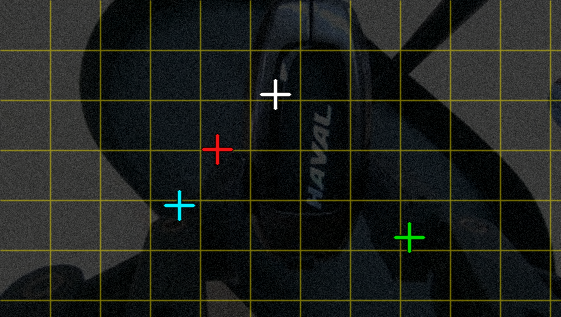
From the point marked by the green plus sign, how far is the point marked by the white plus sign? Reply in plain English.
Around 5.4 centimeters, point to point.
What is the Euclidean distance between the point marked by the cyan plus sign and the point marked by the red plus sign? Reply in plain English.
Around 4.2 centimeters.
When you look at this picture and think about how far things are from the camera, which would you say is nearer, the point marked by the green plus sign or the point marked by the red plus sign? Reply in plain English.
Looks like the point marked by the green plus sign.
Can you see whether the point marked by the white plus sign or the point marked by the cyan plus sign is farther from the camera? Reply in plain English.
The point marked by the cyan plus sign is further.
